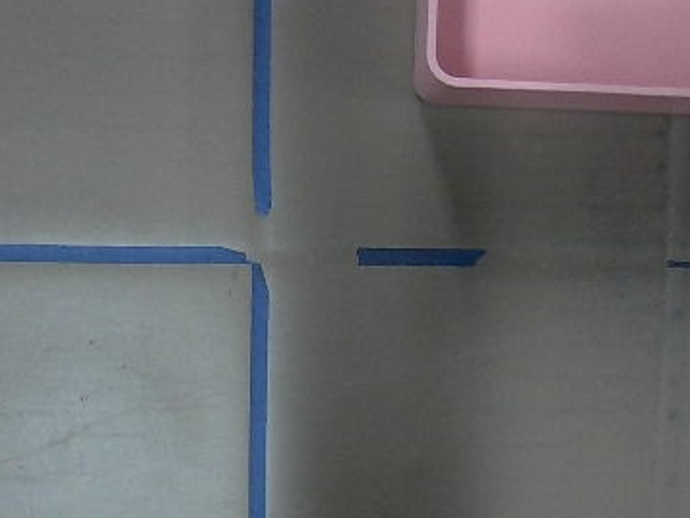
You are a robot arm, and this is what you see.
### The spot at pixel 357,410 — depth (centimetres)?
52

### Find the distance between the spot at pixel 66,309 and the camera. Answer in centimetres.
51

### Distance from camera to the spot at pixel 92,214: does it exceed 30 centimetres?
Yes

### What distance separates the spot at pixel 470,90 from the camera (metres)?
0.43

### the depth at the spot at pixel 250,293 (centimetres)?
51

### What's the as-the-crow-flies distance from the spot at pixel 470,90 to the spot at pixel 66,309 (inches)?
10

